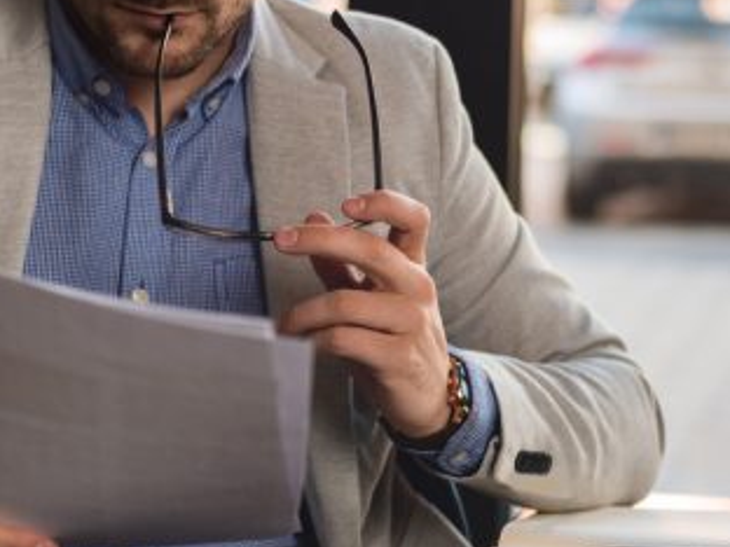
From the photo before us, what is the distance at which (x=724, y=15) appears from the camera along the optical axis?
850 centimetres

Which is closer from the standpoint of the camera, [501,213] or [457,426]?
[457,426]

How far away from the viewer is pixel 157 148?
1588 mm

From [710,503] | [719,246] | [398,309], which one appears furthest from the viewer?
[719,246]

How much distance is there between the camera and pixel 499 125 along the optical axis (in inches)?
91.3

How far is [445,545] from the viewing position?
5.50ft

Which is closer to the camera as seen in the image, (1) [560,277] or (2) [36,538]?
(2) [36,538]

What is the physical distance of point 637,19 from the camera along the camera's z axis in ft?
28.1

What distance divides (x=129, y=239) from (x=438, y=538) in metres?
0.35

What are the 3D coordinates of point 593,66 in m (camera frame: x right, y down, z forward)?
(0.96, -0.87, 8.55)

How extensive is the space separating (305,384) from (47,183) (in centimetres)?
63

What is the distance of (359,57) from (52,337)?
77 centimetres

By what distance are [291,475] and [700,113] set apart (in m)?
7.65

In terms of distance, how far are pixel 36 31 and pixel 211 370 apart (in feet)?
2.28

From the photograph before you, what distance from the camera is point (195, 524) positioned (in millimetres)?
1145

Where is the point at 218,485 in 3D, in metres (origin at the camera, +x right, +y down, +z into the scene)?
(-0.08, 0.12, 1.11)

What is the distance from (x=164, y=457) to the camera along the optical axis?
109 cm

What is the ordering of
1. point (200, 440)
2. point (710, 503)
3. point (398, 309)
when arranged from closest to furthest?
point (200, 440) < point (398, 309) < point (710, 503)

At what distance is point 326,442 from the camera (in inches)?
63.2

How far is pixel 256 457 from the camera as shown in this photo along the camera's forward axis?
1.09m

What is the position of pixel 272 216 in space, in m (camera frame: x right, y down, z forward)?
(-0.08, -0.05, 1.65)

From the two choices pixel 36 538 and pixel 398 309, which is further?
pixel 398 309

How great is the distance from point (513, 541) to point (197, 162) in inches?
16.7
